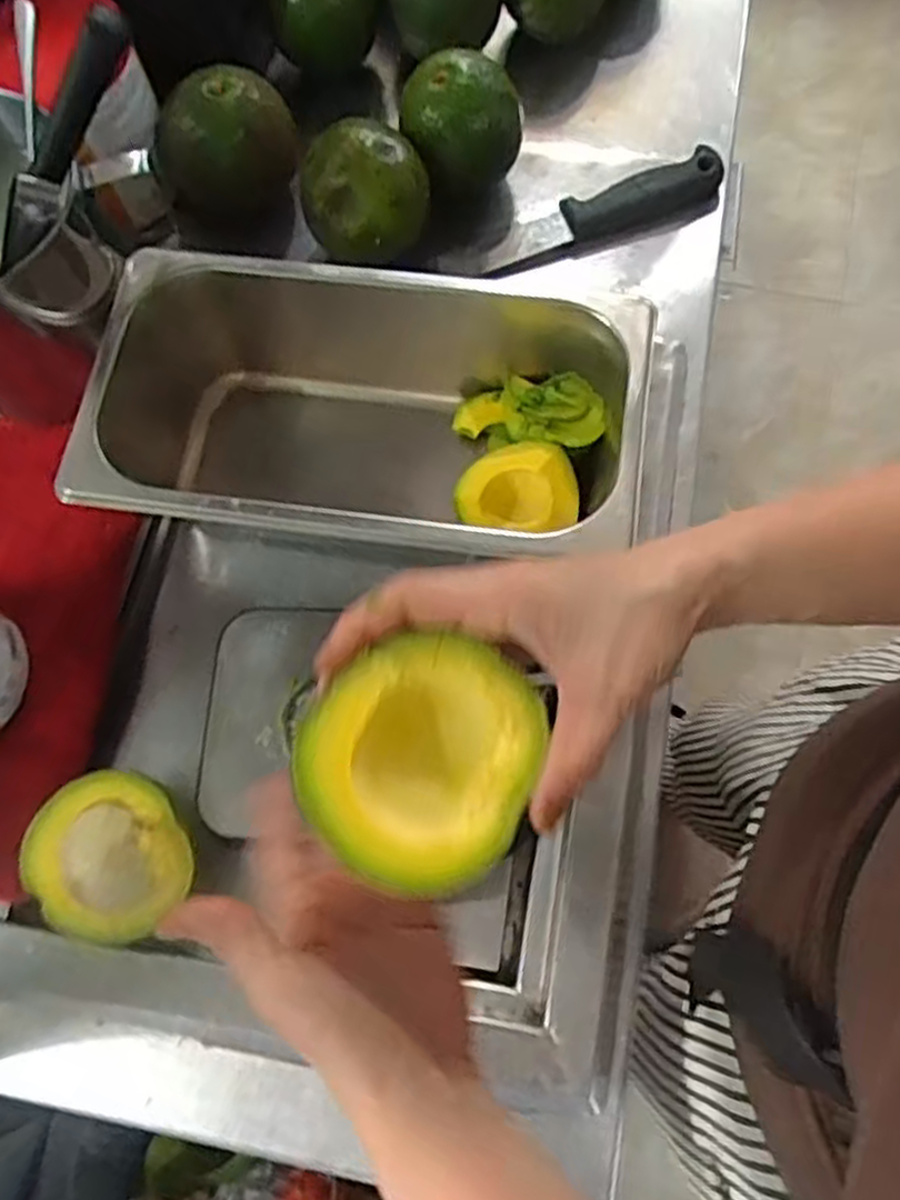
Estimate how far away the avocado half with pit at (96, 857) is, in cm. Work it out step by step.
Opposite edges: (18, 859), (195, 859)
Real span ≈ 9.4 cm
Apparent span = 195 - 18 = 177 px
Focal length ≈ 840 px
Distance from the camera = focal length * real span / apparent span = 840 * 9.4 / 177 = 44.6 cm
